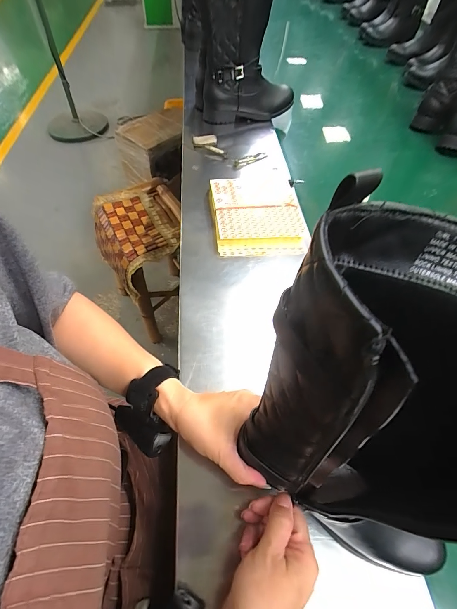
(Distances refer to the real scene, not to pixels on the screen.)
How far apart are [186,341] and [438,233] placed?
329 mm

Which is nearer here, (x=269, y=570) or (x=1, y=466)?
(x=1, y=466)

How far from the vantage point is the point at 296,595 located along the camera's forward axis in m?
0.217

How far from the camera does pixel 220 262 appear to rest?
52.7 cm

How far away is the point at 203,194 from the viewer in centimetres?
64.9

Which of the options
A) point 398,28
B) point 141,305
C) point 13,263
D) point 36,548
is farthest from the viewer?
point 398,28

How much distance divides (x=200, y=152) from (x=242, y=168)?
125 mm

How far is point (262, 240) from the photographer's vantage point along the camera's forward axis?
54.5 cm

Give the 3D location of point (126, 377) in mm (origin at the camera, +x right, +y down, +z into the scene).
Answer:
(-115, 81, 309)

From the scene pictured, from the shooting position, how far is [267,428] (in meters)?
0.232

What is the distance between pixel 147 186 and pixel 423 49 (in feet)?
4.027

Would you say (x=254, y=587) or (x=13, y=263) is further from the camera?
(x=13, y=263)

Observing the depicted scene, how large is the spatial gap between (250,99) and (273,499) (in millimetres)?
903

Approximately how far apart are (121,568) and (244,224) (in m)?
0.513

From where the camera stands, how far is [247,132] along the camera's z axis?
869 millimetres

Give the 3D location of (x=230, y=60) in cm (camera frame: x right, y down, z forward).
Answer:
(-0.6, -57.0, 73.4)

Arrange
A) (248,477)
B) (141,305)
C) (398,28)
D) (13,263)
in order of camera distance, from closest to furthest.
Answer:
(13,263) < (248,477) < (141,305) < (398,28)

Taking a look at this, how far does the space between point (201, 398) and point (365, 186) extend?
243 millimetres

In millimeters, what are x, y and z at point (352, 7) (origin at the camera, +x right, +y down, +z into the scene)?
(650, -1614, 1794)

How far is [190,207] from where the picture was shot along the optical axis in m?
0.632

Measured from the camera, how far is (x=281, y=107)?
85.7 centimetres

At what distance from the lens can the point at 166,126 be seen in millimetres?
1306

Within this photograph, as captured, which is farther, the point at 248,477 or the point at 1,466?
the point at 248,477
